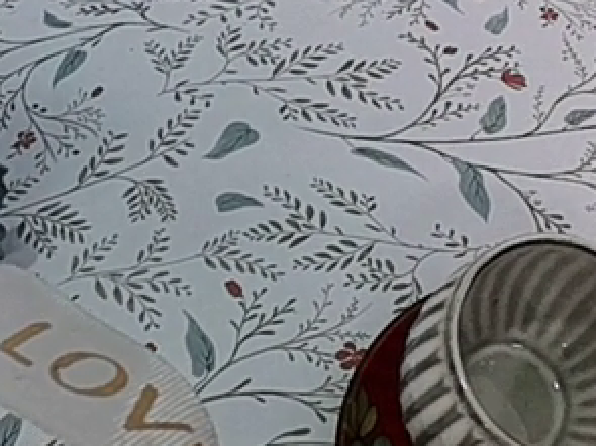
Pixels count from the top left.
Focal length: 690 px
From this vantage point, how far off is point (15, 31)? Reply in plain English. 16.1 in or so.
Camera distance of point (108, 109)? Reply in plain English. Roughly 14.7 in.
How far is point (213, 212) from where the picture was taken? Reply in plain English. 13.4 in or so.
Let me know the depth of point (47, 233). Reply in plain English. I'd estimate 13.0 in.
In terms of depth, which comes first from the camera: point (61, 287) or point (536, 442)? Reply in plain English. That's point (536, 442).
